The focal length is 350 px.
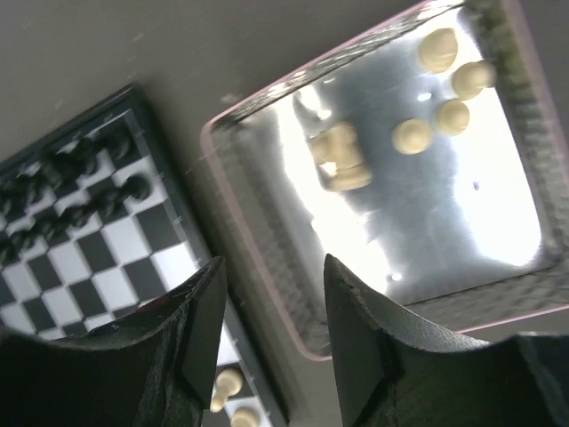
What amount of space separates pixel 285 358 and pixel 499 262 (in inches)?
7.14

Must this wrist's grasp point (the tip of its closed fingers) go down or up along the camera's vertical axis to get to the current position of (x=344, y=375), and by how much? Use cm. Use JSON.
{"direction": "down", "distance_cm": 2.8}

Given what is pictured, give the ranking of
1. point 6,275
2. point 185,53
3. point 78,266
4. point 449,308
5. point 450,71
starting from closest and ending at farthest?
point 450,71 → point 449,308 → point 185,53 → point 78,266 → point 6,275

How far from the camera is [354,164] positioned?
21.7 cm

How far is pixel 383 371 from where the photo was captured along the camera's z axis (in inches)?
2.62

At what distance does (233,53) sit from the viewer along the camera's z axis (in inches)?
9.59

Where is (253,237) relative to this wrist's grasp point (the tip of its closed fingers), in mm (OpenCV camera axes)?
(-16, -6, 75)

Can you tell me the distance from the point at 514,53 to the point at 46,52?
13.28 inches

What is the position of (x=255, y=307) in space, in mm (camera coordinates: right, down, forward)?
(-24, 76, 293)

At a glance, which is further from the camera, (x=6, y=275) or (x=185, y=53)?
(x=6, y=275)

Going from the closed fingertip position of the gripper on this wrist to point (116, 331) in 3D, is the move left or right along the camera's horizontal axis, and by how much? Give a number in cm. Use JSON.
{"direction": "left", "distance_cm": 3.2}

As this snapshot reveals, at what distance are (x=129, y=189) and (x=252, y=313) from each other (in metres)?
0.140

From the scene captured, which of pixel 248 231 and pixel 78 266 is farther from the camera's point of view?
pixel 78 266

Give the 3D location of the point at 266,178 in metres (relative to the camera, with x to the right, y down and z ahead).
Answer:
(-0.013, -0.028, 0.257)

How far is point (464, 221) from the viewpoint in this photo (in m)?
0.226

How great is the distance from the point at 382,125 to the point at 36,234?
0.301 m

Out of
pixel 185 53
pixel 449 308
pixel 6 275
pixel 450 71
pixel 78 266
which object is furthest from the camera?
pixel 6 275

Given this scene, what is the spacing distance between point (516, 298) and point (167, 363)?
21.1cm

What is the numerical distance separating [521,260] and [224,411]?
0.264 meters

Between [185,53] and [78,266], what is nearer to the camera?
[185,53]

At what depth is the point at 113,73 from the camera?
0.274 m

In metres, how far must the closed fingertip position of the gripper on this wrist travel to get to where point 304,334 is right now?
0.110

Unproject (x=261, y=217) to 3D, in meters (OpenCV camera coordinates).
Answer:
(-0.016, 0.001, 0.251)

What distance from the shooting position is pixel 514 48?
166mm

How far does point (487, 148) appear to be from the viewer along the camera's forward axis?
0.211m

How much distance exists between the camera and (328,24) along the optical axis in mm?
222

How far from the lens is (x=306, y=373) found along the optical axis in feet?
0.969
